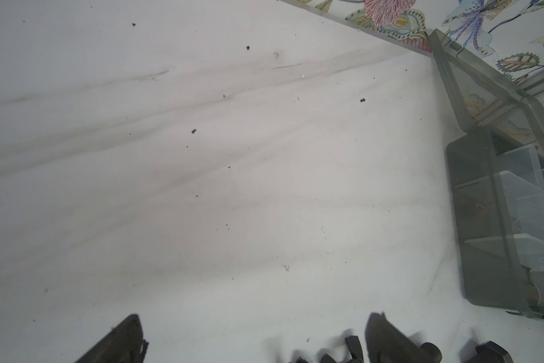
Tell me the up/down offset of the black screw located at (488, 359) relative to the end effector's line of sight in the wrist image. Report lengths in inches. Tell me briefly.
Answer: Target offset 5.4 inches down.
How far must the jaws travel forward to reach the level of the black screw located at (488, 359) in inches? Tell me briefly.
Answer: 2.6 inches.
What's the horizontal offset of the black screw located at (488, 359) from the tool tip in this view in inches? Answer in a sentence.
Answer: I'd say 8.8 inches right.
